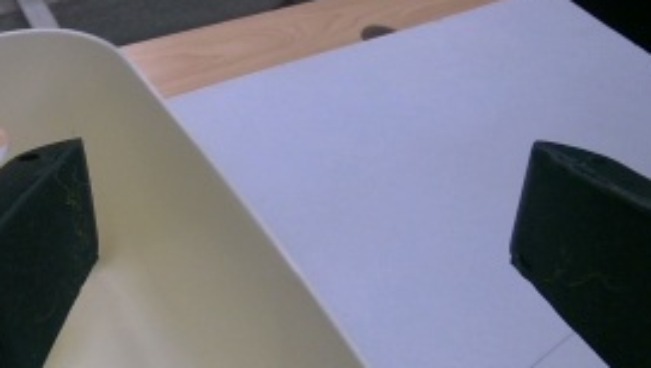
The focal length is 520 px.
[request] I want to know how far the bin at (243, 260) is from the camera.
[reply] 17.3cm.
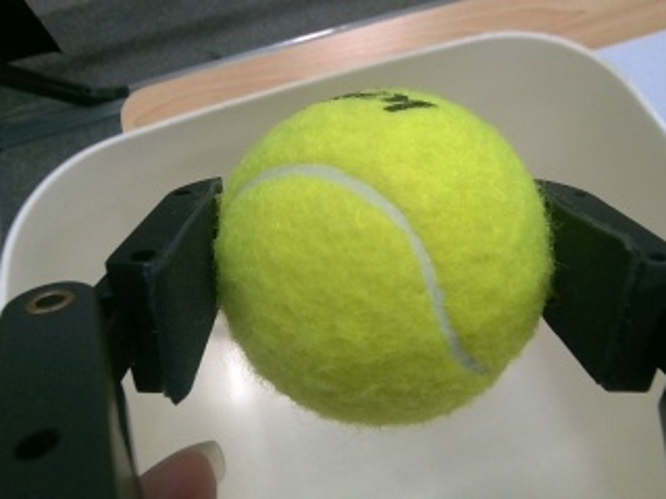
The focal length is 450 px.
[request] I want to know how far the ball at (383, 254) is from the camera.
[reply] 7.7cm.
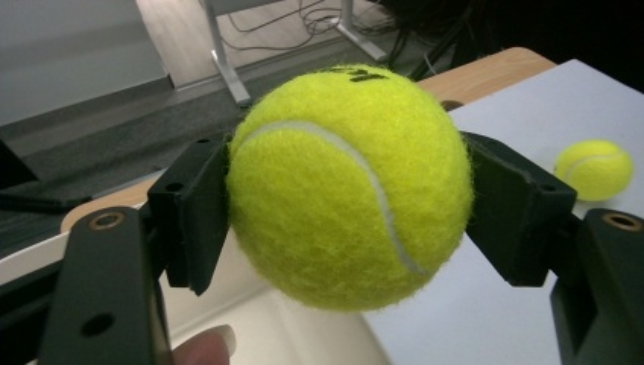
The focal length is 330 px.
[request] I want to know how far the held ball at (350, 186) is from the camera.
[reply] 7.7cm.
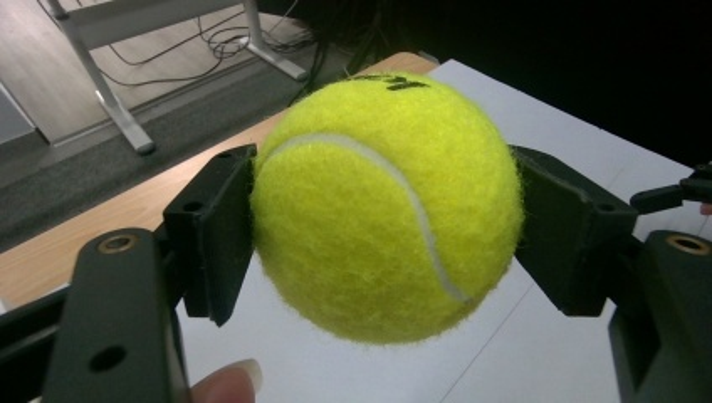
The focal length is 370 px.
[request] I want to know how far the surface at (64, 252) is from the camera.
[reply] 38.0cm.
